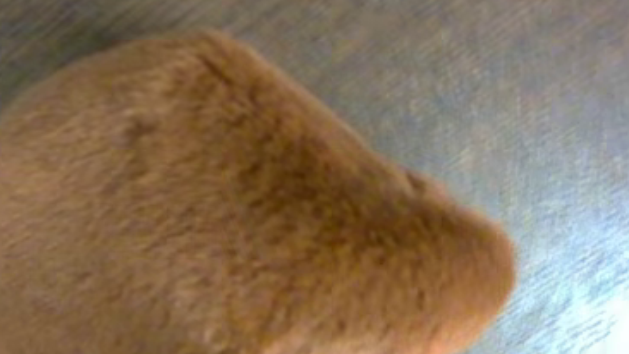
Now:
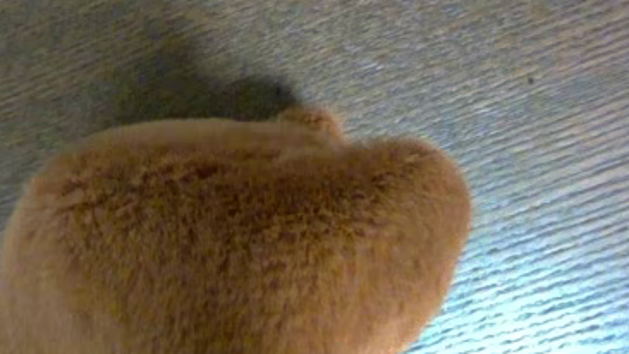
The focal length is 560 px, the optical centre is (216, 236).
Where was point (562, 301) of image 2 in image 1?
out of view
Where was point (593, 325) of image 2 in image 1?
out of view
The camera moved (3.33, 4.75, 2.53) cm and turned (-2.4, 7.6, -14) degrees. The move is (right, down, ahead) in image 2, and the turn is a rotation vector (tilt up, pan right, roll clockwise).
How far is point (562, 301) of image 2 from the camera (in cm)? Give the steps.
Match in image 1: out of view, so can't triangulate
Depth by eye ≈ 15.0 cm
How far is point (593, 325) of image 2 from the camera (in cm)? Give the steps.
Match in image 1: out of view, so can't triangulate
Depth by eye ≈ 15.1 cm
